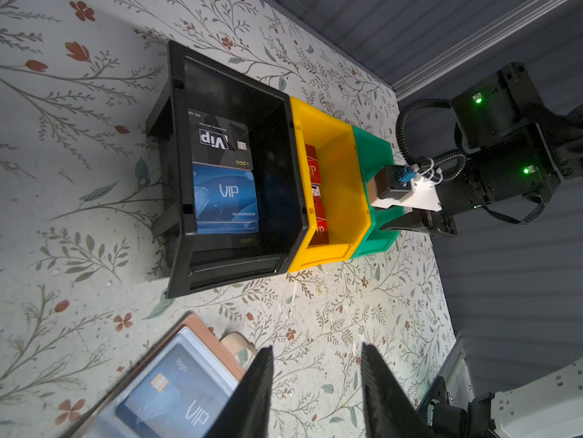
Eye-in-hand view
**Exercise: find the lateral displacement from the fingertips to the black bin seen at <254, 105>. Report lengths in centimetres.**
left 6.5 cm

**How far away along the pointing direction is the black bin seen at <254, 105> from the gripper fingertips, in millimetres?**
approx. 220 mm

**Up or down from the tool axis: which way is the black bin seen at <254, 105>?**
up

